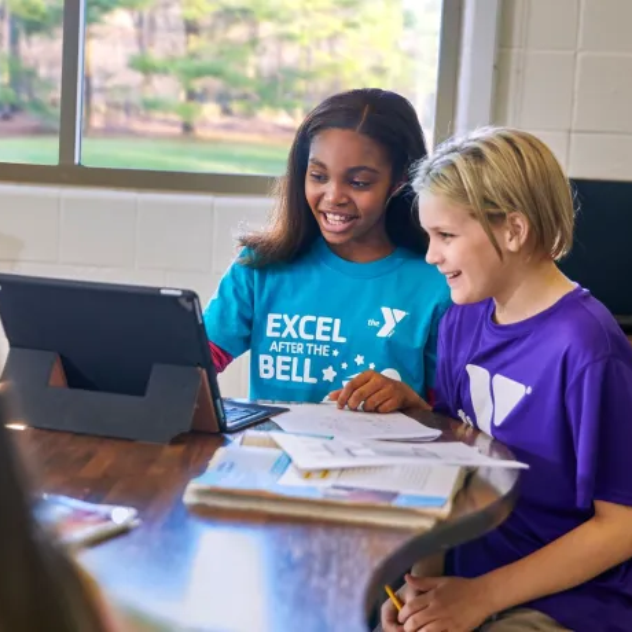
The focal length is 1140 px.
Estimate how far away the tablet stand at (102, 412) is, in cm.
159.7
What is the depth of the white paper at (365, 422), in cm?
165.6
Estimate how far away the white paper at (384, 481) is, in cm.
137.3
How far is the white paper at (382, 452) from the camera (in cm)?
146.8
